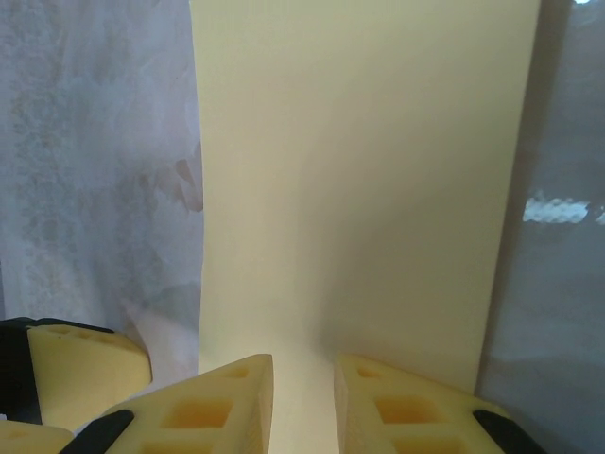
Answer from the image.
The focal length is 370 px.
(1) Figure out whether the surface at x=158, y=41 or the paper at pixel x=360, y=169 is nearer the camera.
Solution: The paper at pixel x=360, y=169.
(2) Figure out whether the surface at x=414, y=70 or the surface at x=141, y=127 is nearer the camera.
Solution: The surface at x=414, y=70.
(3) Figure out whether the surface at x=206, y=280 or the surface at x=154, y=329 is nearer the camera.
Solution: The surface at x=206, y=280.
(4) Give the depth of the surface at x=437, y=97 relative to the camera.
Solution: ~72 millimeters.
